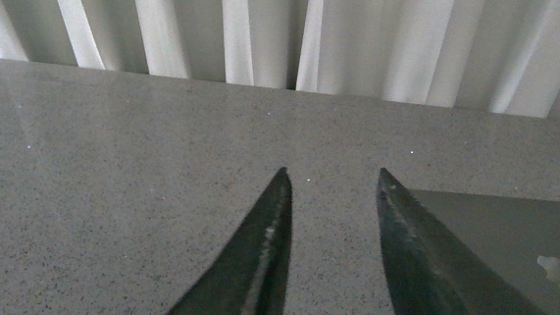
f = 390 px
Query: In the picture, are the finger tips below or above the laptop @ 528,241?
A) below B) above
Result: B
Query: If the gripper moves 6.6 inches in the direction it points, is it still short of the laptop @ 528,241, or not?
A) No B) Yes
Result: B
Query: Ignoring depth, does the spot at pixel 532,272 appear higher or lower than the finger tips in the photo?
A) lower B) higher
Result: A
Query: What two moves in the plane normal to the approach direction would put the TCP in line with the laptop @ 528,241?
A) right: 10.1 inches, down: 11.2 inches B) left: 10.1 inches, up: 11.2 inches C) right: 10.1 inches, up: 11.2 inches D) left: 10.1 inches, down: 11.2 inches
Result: A
